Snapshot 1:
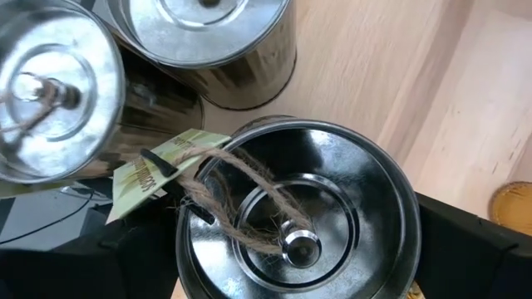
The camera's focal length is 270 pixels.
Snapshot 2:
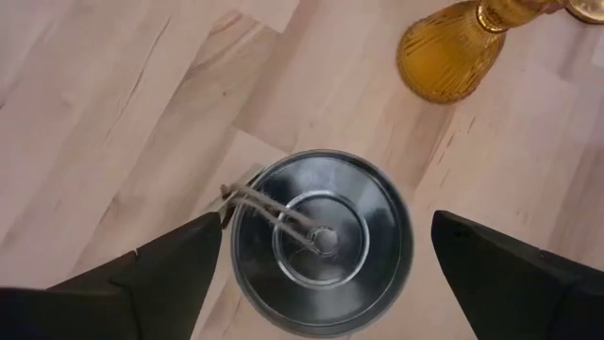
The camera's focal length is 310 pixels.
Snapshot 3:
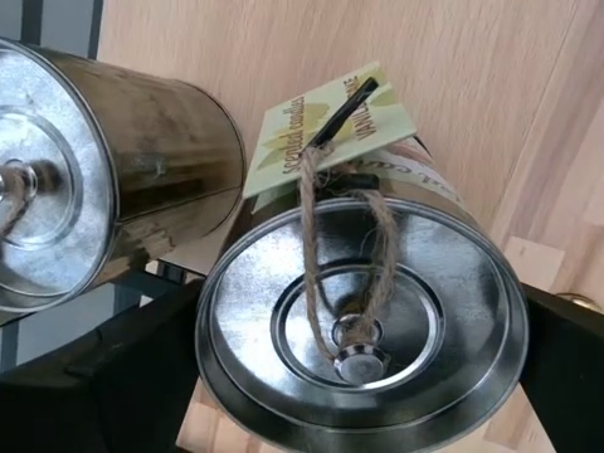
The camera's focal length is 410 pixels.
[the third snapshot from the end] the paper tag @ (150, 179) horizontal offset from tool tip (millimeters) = left 45
